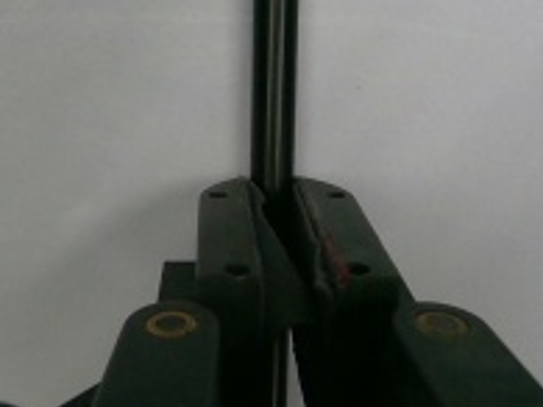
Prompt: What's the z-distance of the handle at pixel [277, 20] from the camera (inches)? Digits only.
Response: 4.0

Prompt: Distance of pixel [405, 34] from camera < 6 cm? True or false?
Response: False

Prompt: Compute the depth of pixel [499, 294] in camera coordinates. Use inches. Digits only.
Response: 4.6

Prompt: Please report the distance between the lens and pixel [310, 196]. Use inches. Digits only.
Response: 3.5

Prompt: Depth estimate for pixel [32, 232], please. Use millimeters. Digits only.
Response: 104

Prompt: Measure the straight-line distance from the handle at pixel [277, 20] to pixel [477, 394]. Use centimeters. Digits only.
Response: 6.6

